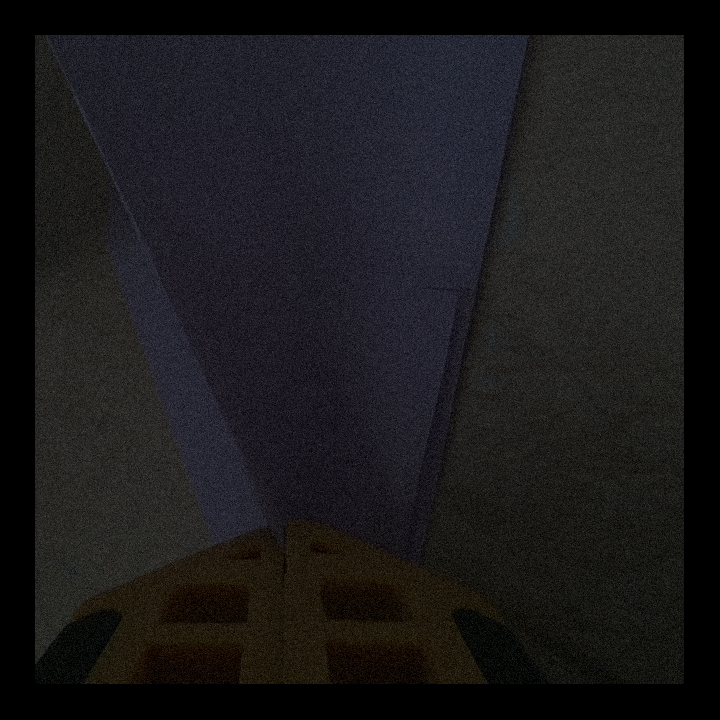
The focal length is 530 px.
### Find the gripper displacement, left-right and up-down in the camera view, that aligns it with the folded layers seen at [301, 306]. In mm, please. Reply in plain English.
Correction is 2 millimeters to the right and 37 millimeters up.

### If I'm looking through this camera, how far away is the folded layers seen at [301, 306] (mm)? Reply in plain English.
I'd estimate 98 millimeters.

